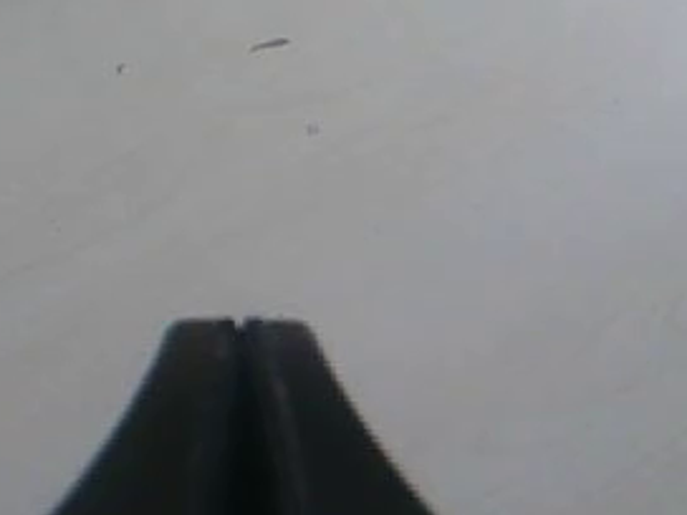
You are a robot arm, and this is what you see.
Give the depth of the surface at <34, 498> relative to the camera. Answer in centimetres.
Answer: Around 35.9 centimetres
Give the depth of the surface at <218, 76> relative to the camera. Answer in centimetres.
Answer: Around 40.1 centimetres
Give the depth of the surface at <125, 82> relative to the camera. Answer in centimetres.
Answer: Around 39.1 centimetres
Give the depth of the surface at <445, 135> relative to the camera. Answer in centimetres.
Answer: Around 42.0 centimetres
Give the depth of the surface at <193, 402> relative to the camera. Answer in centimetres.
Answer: Around 9.9 centimetres
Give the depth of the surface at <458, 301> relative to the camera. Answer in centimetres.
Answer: Around 40.8 centimetres
